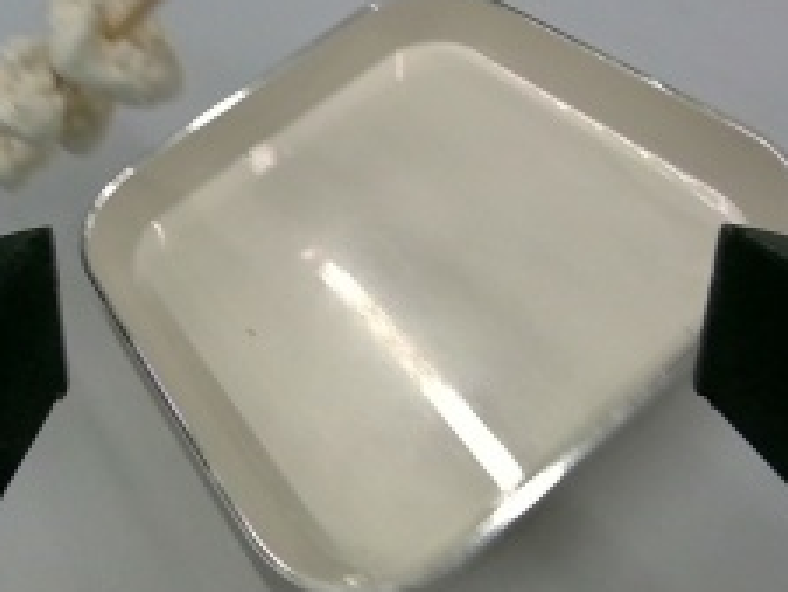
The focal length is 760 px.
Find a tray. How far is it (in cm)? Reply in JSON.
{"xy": [401, 253], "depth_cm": 20.7}
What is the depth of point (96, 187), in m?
0.26
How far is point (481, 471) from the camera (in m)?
0.16
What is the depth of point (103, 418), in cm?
20.2
